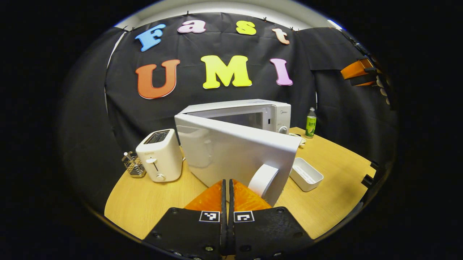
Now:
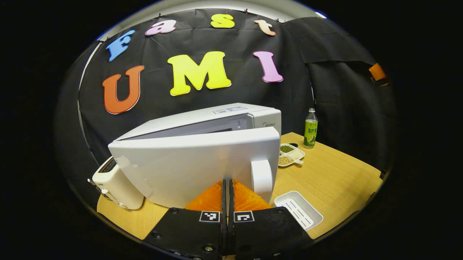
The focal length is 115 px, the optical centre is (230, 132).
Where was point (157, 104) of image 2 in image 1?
[190, 94]
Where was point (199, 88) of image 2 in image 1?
[226, 84]
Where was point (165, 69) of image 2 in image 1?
[199, 66]
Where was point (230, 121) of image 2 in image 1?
[260, 108]
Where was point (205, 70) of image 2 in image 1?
[232, 71]
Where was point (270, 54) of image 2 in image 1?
[284, 61]
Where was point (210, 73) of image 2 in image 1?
[236, 74]
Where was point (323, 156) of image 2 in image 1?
[321, 145]
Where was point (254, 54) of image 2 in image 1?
[270, 60]
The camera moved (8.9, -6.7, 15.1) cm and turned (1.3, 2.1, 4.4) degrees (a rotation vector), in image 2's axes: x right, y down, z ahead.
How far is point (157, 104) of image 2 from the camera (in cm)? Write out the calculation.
In image 1: (190, 94)
Lens distortion: too large to triangulate
Estimated depth ~ 49.2 cm
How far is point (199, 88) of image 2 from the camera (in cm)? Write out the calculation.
In image 1: (226, 84)
Lens distortion: too large to triangulate
Estimated depth ~ 55.8 cm
